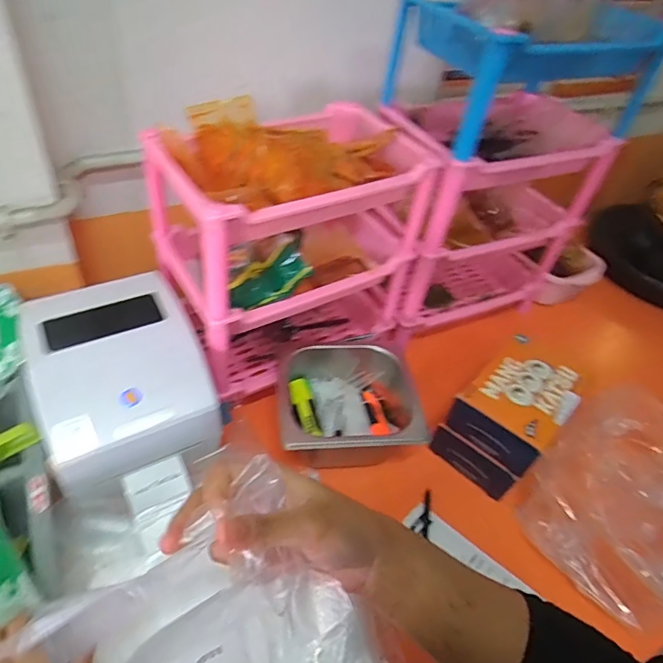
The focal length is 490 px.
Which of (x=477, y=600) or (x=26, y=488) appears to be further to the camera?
(x=26, y=488)

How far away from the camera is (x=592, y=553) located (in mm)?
566

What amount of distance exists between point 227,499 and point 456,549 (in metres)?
0.40

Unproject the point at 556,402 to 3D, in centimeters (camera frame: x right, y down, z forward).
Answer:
(27.3, 8.5, 61.4)

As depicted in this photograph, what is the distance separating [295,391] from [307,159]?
0.30 meters

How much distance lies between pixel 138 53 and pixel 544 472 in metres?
0.75

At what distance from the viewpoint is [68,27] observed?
1.907 feet

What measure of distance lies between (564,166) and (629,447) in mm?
420

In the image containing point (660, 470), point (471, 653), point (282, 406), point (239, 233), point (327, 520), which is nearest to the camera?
point (327, 520)

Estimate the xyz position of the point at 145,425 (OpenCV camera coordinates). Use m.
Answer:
(-0.196, 0.099, 0.512)

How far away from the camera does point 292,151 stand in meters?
0.51

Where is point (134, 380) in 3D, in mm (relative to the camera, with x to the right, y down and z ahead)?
(-208, 51, 510)

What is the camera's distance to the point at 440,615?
1.099 feet

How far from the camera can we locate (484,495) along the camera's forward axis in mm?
670

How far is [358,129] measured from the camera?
2.092ft

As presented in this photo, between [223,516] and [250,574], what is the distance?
4.2cm

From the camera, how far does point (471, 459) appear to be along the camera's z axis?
0.64m

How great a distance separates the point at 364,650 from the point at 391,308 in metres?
0.43

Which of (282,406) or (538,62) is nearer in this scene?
(282,406)

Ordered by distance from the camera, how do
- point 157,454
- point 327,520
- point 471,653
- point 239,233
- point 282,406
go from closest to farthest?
point 327,520, point 471,653, point 239,233, point 157,454, point 282,406

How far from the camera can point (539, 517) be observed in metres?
0.62

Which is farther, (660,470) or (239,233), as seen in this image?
(660,470)

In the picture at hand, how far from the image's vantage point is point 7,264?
60.6 cm
